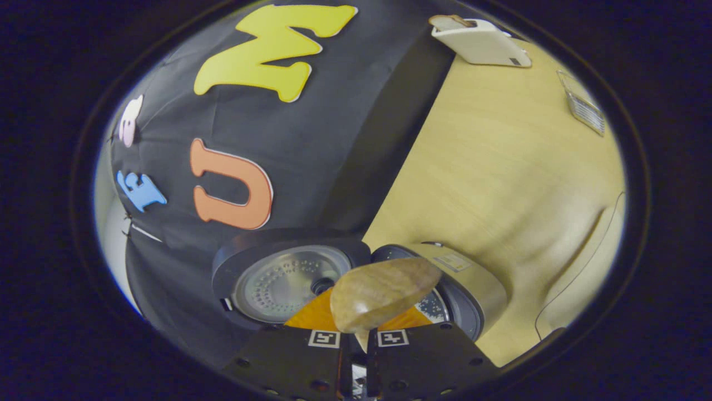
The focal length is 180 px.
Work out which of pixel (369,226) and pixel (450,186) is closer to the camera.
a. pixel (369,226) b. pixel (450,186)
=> b.
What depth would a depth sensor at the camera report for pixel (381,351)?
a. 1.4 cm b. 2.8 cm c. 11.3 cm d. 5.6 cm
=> d.
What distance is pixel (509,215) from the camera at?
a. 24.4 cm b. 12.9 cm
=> a.
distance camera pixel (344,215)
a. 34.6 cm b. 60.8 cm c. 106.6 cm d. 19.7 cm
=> b.
